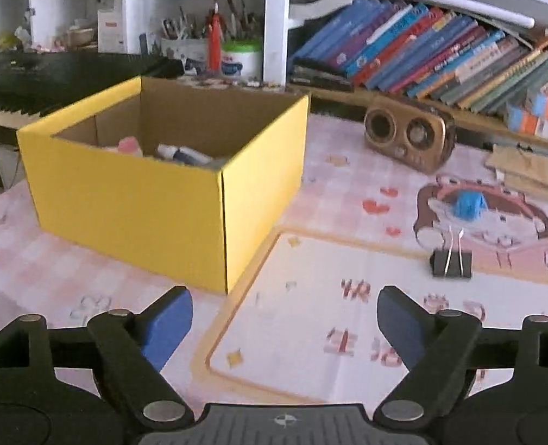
In the actual world, the brown speaker near [409, 133] is how far from the point at [352, 128] (cm)? Answer: 15.5
Estimate how far from the lens the point at [352, 128] is. Answer in cm. Answer: 68.7
In this image, is the brown speaker near [409, 133] over 100 cm away from the camera? Answer yes or no. Answer: no
How much distance separates the camera from the yellow cardboard box near [134, 210] (cm)? Answer: 32.4
From where this photo was taken, how far away is the black binder clip near [450, 260] (cm)? Answer: 37.2
